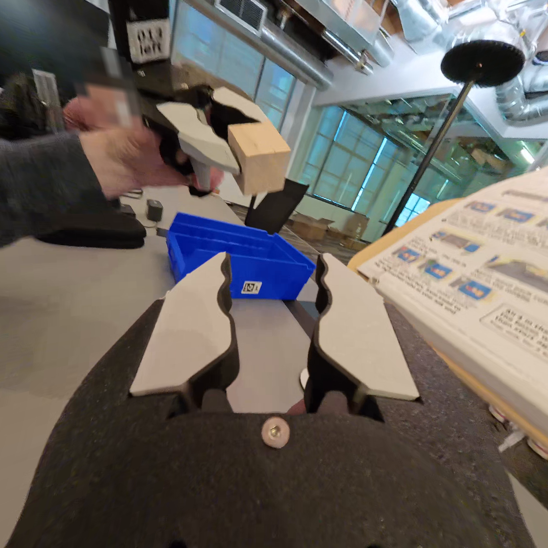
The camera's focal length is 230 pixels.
Operator: Give me the depth of the sheets @ (474, 281). [inches]
Robot: Around 10.2 inches.
Operator: whats closer to the camera the black pouch @ (94, 231) or the small adapter @ (154, 209)
Robot: The black pouch.
Operator: Report the depth value at the wooden cube @ (261, 157). [inches]
Robot: Around 6.9 inches.
Operator: Need depth of the blue bin @ (267, 273) from the camera. [inches]
Robot: Around 18.6 inches.
